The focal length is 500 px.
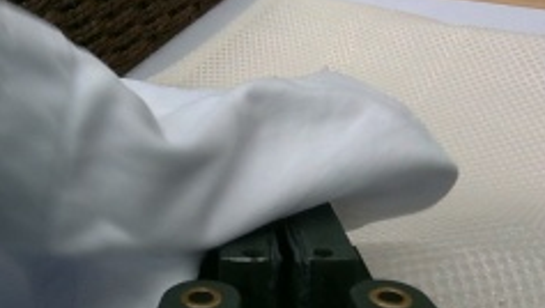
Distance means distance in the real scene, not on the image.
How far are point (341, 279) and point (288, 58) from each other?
0.808 feet

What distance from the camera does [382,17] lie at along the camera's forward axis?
0.33 meters

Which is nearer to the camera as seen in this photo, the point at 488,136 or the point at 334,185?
the point at 334,185

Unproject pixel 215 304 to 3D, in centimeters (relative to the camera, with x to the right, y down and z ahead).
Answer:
(-0.8, 2.2, 7.0)

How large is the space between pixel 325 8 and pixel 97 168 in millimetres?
285

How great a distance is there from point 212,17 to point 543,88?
22.7 centimetres

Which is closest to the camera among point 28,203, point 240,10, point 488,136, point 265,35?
point 28,203

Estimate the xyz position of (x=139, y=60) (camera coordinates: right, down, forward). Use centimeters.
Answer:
(-9.2, -6.4, 33.9)

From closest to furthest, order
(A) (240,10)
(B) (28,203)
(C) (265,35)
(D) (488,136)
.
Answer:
(B) (28,203)
(D) (488,136)
(C) (265,35)
(A) (240,10)

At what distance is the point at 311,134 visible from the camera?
0.324 feet

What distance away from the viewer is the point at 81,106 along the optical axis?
0.09 m

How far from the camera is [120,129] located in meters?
0.09

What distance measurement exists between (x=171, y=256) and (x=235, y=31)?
10.74 inches

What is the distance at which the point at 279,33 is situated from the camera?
0.33 metres

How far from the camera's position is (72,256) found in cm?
8.7

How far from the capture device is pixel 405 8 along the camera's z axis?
0.36 metres

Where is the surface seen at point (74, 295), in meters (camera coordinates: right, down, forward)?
(-0.037, 0.026, 0.088)

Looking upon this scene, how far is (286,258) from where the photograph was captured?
89mm

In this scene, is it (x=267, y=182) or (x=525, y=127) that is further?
(x=525, y=127)

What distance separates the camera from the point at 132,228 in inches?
3.45

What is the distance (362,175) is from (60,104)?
5.8 centimetres

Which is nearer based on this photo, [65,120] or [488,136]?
[65,120]
